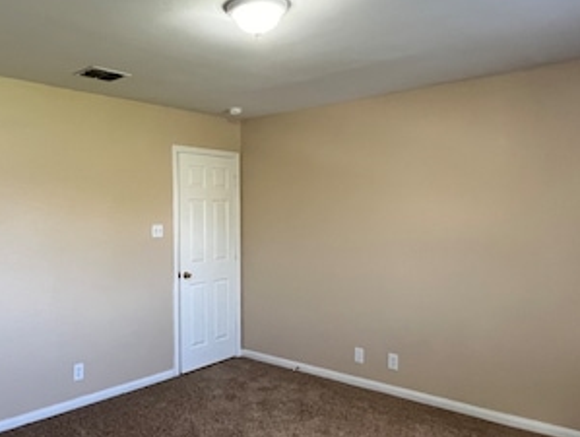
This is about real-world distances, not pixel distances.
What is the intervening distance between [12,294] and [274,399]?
213 centimetres

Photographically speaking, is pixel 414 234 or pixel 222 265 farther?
pixel 222 265

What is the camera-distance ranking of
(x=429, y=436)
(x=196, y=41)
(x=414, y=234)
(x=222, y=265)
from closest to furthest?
(x=196, y=41)
(x=429, y=436)
(x=414, y=234)
(x=222, y=265)

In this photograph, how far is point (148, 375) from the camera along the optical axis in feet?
14.1

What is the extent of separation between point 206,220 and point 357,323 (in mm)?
1669

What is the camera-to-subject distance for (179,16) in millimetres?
2390

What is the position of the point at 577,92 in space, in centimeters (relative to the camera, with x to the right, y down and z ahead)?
(175, -78, 345)

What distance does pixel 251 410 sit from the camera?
3786mm

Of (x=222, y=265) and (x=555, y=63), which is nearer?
(x=555, y=63)

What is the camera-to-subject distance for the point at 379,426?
3614 mm

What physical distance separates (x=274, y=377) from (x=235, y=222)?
5.10ft

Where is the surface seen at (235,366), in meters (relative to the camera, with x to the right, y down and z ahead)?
(-0.55, 1.42, 4.84)

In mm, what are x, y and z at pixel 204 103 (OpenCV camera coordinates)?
(-760, -975, 4349)

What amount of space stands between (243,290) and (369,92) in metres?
2.30

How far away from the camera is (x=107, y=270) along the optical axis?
3974 mm

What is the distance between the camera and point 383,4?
238cm

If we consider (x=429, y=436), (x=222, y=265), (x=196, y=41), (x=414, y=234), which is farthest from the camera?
(x=222, y=265)

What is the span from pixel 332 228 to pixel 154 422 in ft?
7.10

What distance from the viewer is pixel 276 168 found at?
493 centimetres

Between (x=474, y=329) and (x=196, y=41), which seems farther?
(x=474, y=329)

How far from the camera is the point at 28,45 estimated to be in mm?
2707

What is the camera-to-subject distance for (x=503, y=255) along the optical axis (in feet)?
12.2

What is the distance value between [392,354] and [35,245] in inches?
114
